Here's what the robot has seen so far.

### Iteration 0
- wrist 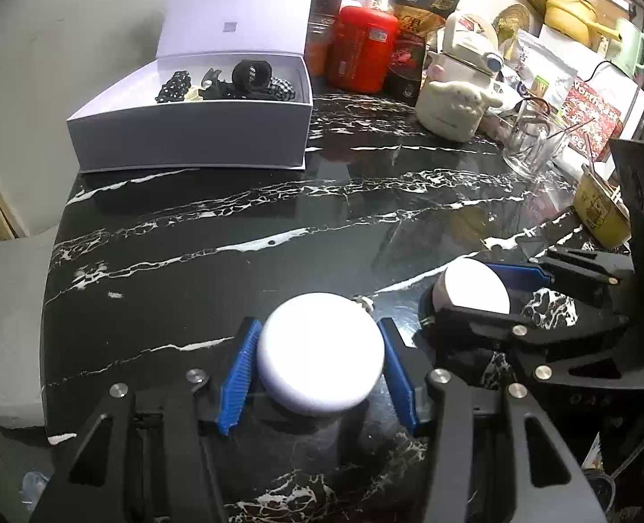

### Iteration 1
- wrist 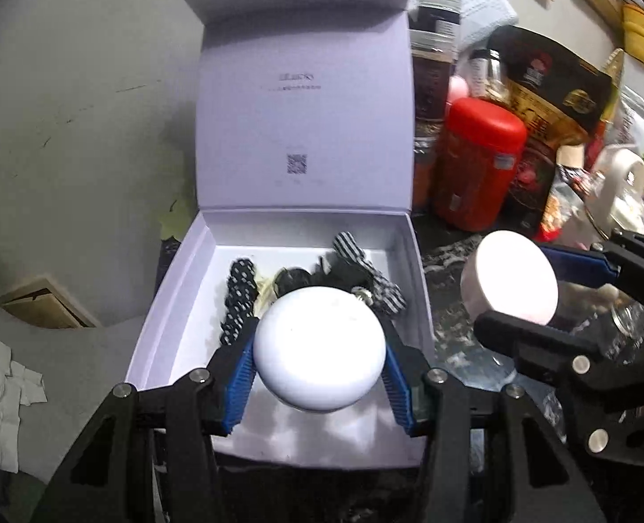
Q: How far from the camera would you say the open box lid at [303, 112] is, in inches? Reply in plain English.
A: Looks like 9.1 inches.
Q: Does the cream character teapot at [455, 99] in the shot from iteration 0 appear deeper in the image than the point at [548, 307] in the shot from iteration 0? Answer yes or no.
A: yes
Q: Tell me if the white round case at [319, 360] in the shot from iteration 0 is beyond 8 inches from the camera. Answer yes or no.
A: no
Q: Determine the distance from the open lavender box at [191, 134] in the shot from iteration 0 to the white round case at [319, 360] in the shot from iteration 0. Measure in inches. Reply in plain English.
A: My estimate is 7.4 inches.
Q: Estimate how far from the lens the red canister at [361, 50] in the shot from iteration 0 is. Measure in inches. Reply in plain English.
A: Approximately 13.0 inches.
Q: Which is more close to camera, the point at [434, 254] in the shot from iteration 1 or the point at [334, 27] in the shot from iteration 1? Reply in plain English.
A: The point at [334, 27] in the shot from iteration 1 is closer.
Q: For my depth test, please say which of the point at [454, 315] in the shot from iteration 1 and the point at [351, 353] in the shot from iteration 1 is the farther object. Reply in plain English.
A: It would be the point at [454, 315] in the shot from iteration 1.
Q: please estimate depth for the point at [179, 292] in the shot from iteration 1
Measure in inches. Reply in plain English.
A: 9.3 inches.
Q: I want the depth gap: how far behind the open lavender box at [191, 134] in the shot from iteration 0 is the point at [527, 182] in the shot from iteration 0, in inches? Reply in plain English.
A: It's 5.8 inches farther away.
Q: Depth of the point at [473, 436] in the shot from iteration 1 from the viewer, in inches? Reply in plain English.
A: Looks like 6.7 inches.
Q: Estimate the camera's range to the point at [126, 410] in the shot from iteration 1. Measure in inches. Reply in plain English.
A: About 2.1 inches from the camera.
